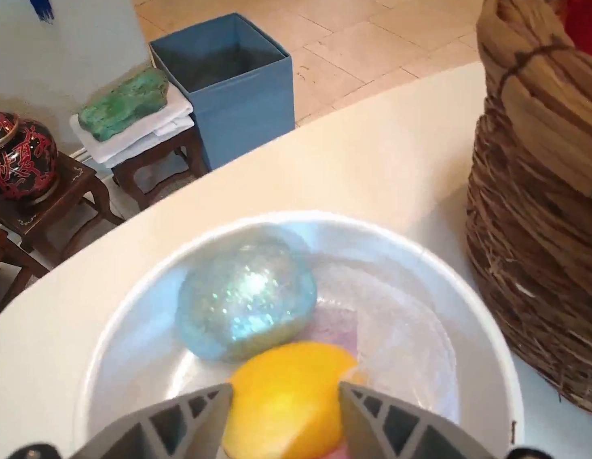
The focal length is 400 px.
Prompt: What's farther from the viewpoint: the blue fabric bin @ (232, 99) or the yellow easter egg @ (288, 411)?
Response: blue fabric bin

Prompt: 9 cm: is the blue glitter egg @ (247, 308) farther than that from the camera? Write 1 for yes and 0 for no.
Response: 1

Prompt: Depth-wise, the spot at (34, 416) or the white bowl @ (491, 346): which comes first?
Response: white bowl @ (491, 346)

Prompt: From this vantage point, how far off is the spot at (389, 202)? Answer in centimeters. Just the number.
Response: 22.2

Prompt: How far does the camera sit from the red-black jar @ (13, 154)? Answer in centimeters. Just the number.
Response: 83.3

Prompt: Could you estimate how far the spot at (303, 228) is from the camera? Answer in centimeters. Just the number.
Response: 15.1

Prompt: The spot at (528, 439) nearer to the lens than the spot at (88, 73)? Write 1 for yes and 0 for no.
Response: 1

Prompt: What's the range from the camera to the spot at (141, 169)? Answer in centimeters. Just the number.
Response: 113.8

